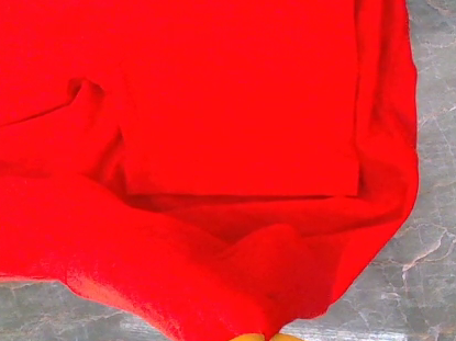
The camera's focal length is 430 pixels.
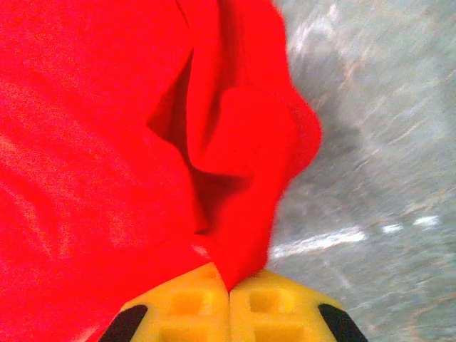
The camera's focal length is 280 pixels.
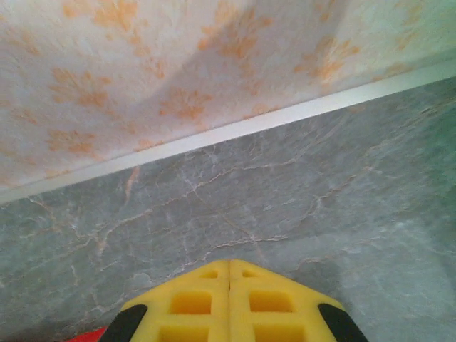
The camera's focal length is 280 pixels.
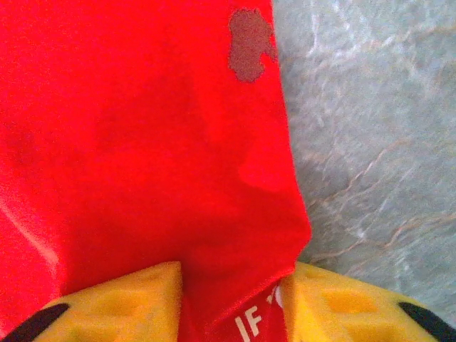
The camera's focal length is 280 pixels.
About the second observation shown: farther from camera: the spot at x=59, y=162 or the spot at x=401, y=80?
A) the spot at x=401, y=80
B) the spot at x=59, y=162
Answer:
B
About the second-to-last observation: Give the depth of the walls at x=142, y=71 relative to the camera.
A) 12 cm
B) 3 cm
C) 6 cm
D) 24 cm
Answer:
D
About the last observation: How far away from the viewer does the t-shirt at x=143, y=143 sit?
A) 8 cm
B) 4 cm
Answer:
A
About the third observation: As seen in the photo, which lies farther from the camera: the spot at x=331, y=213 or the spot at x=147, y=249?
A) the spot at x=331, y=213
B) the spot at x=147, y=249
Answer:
B
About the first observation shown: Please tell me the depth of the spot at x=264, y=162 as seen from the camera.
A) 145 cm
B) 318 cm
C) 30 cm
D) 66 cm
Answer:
C
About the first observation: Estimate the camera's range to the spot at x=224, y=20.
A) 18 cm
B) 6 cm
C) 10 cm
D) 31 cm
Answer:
D
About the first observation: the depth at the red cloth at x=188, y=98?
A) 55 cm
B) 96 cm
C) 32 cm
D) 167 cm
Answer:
C
